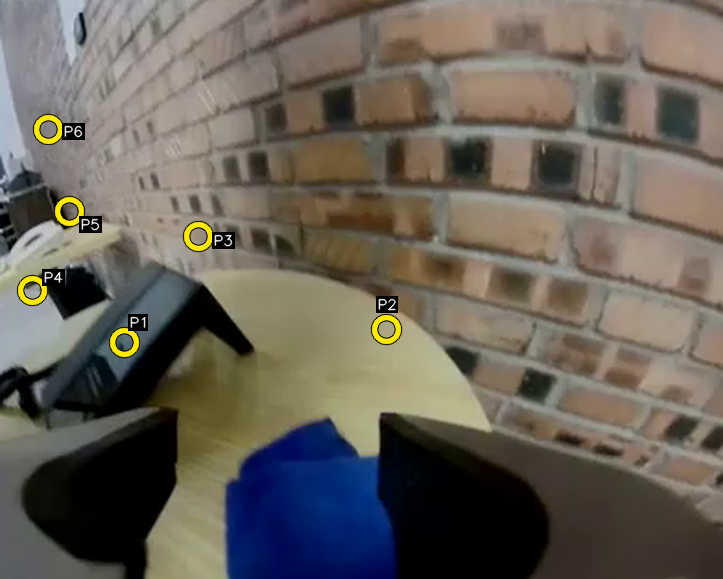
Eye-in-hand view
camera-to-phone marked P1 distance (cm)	17
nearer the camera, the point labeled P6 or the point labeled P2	point labeled P2
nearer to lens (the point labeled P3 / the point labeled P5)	point labeled P3
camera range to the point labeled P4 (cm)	165
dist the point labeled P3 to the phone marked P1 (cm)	45
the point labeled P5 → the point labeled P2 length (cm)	262
